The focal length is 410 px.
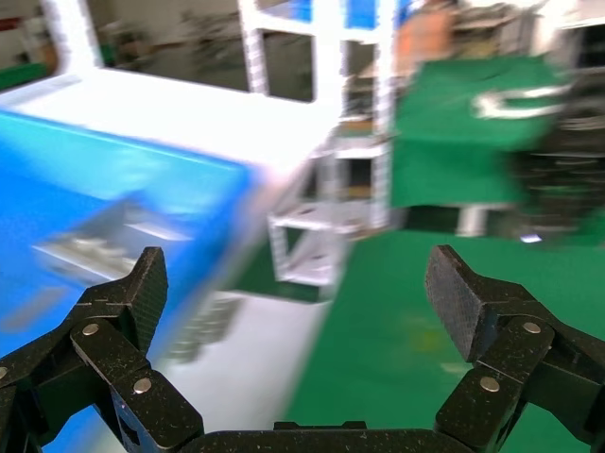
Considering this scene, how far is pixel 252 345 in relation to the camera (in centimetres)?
67.8

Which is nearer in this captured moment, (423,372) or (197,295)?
(197,295)

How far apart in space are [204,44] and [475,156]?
13.991 feet

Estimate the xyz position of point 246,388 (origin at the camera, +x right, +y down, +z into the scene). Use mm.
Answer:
(-85, 243, 608)

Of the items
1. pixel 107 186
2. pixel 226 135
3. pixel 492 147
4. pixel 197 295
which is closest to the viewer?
pixel 197 295

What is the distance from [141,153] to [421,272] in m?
0.482

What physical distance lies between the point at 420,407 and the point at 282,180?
1.005ft

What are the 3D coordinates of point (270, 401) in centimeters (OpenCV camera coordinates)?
(-4.7, 25.4, 58.9)

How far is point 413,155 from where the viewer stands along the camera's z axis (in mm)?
1317

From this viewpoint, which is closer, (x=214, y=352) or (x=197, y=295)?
(x=197, y=295)

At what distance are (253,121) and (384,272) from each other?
1.050 ft

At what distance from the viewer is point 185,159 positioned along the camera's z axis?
0.359 m

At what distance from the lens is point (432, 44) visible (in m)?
2.213

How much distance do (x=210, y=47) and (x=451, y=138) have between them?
4.134 m

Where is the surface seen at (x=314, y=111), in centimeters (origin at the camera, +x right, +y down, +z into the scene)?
(1.6, -16.8, 60.9)

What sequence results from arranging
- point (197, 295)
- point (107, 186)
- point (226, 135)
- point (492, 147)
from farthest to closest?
point (492, 147) > point (226, 135) > point (107, 186) > point (197, 295)

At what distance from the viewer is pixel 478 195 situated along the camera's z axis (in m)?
1.310

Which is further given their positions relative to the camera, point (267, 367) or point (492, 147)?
point (492, 147)

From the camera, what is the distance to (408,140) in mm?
1298

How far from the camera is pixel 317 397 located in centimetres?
49.8

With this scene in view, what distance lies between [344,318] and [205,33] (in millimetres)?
4820

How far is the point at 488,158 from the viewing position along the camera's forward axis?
1.242m

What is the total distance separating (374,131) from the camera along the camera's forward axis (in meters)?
1.451
